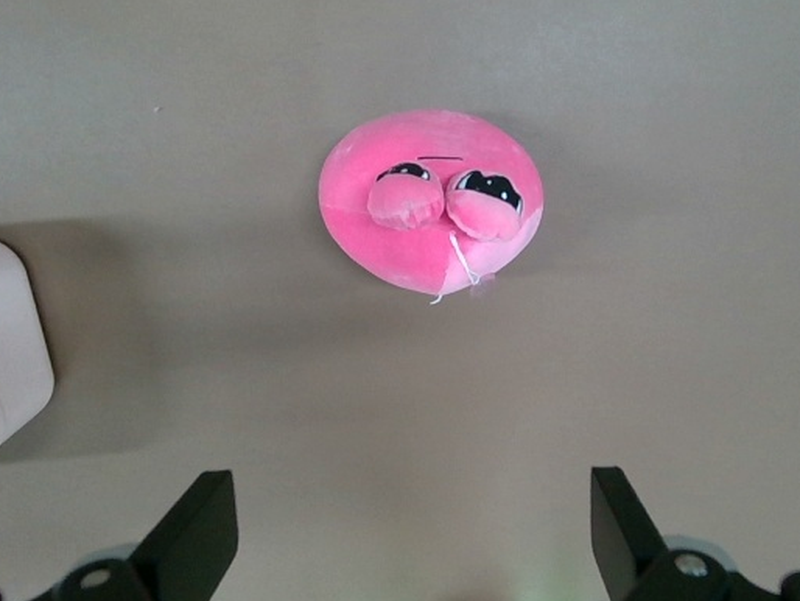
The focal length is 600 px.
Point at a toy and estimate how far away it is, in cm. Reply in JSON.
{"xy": [430, 196], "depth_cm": 39.2}
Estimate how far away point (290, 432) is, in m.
0.64
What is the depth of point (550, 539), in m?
0.67
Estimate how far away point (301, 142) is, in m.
0.57
